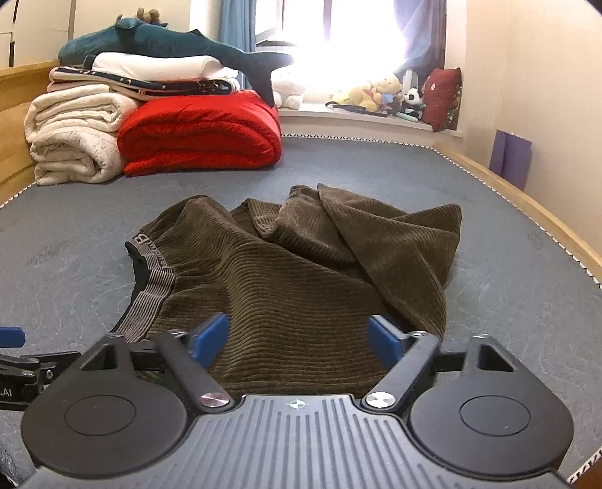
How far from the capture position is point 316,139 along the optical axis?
4.267 feet

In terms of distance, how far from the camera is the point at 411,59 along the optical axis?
138.7 centimetres

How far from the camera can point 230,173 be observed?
85.9cm

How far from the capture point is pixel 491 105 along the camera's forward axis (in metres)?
1.150

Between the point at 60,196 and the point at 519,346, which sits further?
the point at 60,196

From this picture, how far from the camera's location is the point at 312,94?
161.3cm

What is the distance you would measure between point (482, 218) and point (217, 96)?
36.12 inches

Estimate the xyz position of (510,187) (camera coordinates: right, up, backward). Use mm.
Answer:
(787, 243, -803)

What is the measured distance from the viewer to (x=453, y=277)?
44.3cm

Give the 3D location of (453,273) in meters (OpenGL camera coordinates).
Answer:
(0.279, -0.036, -0.450)

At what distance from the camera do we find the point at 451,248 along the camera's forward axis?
1.306 ft

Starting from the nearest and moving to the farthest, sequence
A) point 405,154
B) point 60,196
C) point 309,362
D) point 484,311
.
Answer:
1. point 309,362
2. point 484,311
3. point 60,196
4. point 405,154

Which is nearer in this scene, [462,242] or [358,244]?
[358,244]

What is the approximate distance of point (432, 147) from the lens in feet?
4.395

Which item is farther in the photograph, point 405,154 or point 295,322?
point 405,154

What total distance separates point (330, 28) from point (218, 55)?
4.688 feet

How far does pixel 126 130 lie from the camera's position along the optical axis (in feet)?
2.475

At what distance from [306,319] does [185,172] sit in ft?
2.498

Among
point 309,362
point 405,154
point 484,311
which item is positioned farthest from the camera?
point 405,154

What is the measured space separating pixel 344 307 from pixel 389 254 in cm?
10.0

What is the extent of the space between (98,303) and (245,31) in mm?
1892

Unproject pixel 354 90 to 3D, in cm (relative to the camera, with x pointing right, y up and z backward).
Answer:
(32.1, 93.0, -139.4)

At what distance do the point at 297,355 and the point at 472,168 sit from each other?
115.0 centimetres
